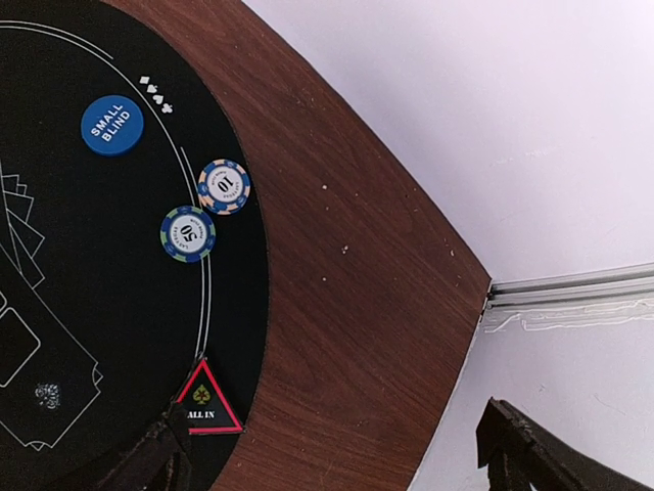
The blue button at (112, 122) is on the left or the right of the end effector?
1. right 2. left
2
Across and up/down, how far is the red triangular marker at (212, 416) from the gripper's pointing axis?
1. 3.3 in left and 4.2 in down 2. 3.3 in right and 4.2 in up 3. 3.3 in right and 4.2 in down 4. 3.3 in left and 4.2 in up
1
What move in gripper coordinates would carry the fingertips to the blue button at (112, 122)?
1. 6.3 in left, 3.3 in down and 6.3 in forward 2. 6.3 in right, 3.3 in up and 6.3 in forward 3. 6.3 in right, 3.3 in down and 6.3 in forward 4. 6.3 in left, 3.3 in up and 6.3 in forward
4
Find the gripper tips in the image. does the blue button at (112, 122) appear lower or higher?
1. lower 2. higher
2
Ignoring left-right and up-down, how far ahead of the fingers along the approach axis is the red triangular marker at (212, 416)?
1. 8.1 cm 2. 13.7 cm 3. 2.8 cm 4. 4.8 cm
1
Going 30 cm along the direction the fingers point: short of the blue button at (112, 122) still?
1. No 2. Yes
1
